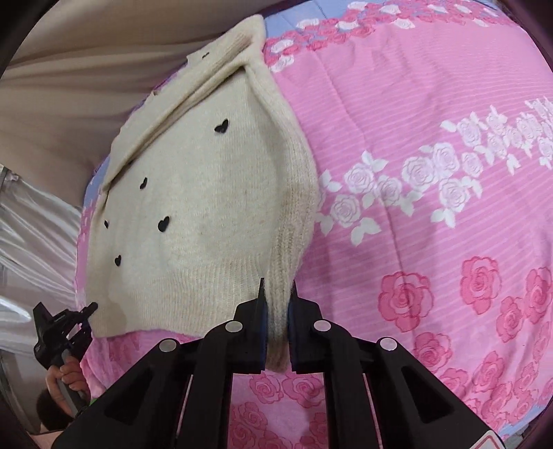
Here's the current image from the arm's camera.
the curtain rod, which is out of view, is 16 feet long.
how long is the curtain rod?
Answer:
16 feet
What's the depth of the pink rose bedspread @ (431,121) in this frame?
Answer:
12 centimetres
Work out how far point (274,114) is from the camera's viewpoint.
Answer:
16 centimetres
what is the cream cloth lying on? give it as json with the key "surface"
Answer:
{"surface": "pink floral bedding"}
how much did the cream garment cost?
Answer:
can't tell from the photo
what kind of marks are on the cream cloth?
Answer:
it has a few small, dark, heart-like shapes scattered on it.
